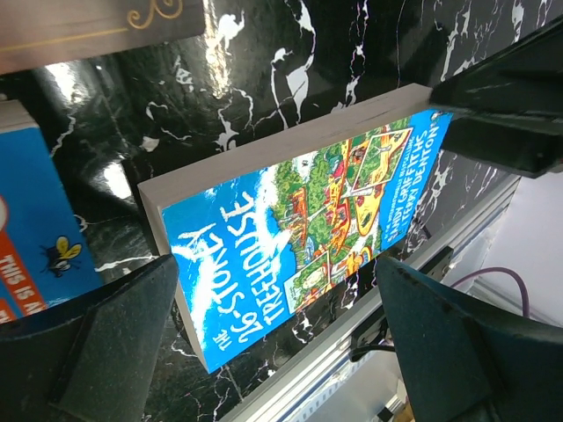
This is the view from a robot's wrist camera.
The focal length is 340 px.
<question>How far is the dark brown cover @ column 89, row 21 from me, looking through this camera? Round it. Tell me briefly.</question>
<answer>It's roughly 9 centimetres from the lens.</answer>
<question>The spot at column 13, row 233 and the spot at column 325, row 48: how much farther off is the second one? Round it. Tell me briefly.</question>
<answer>My estimate is 7 centimetres.</answer>
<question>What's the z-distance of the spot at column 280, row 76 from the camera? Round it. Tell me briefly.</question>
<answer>Around 16 centimetres.</answer>
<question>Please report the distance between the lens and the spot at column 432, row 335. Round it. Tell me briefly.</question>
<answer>10 centimetres.</answer>
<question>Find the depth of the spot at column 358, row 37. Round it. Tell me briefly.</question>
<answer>I'd say 18 centimetres.</answer>
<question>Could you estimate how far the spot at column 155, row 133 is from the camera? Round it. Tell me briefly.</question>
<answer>It's 14 centimetres away.</answer>
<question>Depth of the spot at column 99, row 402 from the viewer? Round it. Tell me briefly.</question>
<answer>About 8 centimetres.</answer>
